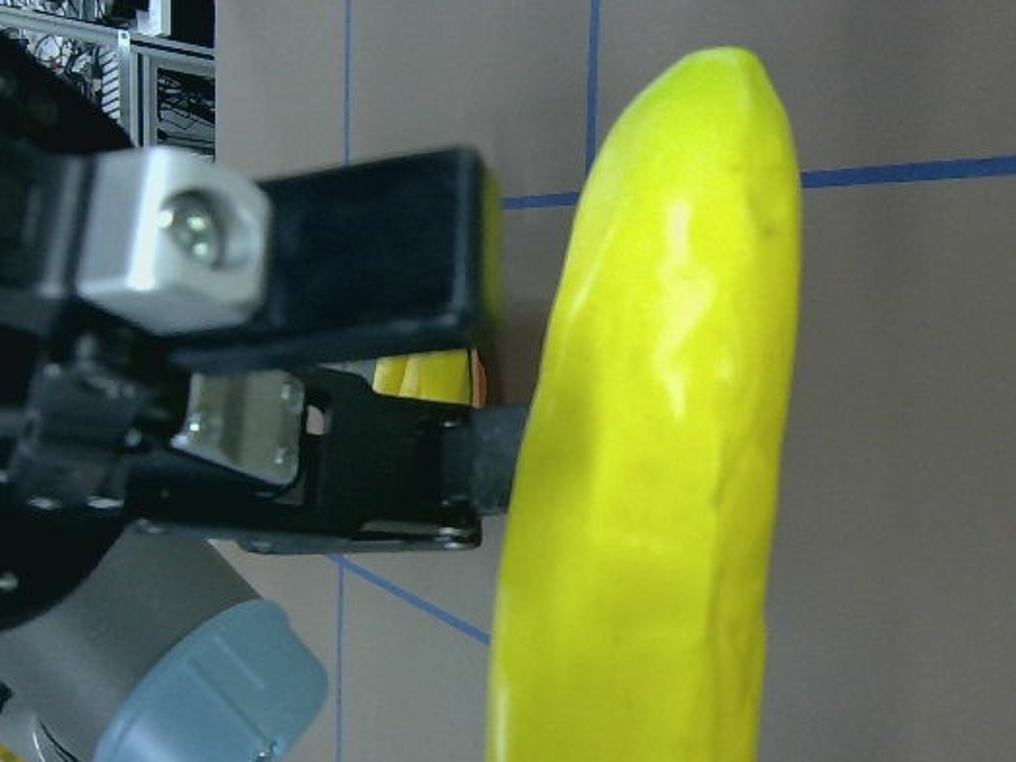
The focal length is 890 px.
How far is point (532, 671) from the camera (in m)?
0.130
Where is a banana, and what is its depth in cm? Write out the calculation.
Pixel: (631, 592)
Endpoints: (524, 438), (779, 461)
Size in pixels = sqrt((779 - 524)^2 + (461 - 438)^2) = 256 px
Physical size: about 3.8 cm
Depth = focal length * physical size / size in pixels = 890 * 3.8 / 256 = 13.2 cm
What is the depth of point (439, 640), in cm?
89.3
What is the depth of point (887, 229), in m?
0.516
